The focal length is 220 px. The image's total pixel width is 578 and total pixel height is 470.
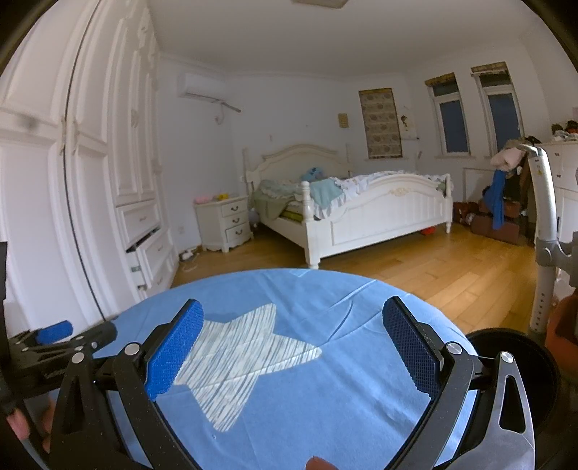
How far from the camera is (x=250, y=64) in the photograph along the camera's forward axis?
2.75 m

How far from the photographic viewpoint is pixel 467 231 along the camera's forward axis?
217.3 cm

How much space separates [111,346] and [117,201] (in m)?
0.98

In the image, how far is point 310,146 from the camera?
356.6cm

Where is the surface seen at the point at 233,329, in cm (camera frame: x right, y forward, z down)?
(-8.1, 29.7, 12.6)

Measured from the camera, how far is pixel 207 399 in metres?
0.18

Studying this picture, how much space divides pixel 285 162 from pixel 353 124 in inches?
63.32

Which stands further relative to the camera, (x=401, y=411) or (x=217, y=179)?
(x=217, y=179)

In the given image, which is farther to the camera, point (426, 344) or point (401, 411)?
point (401, 411)

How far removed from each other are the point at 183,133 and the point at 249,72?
1.73 m

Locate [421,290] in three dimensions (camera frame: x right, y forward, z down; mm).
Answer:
(874, 1274, 324)

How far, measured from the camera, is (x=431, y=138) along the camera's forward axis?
3.03 meters

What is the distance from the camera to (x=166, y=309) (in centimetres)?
34.6

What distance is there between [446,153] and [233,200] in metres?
3.45

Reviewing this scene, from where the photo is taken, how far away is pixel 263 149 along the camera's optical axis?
131.87 inches

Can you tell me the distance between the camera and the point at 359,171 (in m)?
3.98

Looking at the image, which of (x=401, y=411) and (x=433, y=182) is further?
(x=433, y=182)
